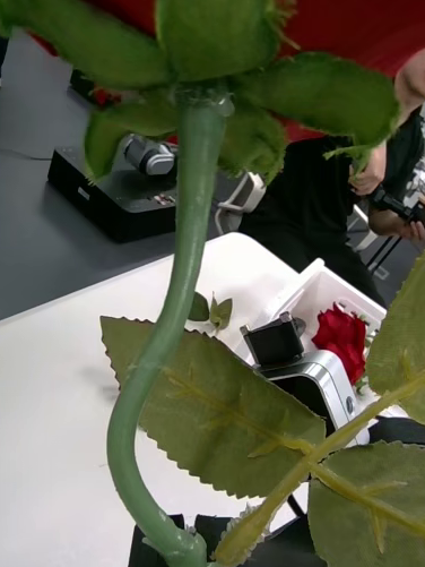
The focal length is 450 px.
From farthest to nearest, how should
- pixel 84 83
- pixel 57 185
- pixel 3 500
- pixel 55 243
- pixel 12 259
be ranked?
pixel 84 83 → pixel 57 185 → pixel 55 243 → pixel 12 259 → pixel 3 500

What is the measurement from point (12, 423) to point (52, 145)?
8.360 feet

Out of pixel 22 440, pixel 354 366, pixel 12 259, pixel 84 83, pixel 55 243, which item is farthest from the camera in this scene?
pixel 84 83

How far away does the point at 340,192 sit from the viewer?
1389 mm

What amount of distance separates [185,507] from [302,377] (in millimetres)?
350

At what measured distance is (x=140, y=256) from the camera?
84.66 inches

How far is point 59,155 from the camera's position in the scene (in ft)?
7.203

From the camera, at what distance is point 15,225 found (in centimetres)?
190.1

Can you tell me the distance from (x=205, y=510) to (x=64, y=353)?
0.787 feet

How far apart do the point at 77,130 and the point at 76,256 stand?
142.9 centimetres

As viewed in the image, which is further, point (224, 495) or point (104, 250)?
point (104, 250)

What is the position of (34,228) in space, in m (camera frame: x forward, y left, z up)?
(1.949, 0.792, 0.246)

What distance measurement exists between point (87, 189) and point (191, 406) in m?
2.180

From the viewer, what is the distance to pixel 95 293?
0.633 m

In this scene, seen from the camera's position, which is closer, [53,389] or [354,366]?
[53,389]

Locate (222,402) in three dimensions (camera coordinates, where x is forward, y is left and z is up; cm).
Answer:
(10.0, -0.2, -2.7)

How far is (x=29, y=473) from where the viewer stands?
39.2cm

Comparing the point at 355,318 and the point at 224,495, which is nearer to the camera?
the point at 224,495

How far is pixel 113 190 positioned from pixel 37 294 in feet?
2.342

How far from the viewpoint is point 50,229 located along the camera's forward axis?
1.994 metres

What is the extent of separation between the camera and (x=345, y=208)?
1.427 metres

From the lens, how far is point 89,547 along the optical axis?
36.7 cm

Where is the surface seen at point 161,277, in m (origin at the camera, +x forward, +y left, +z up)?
(0.739, 0.086, 0.009)
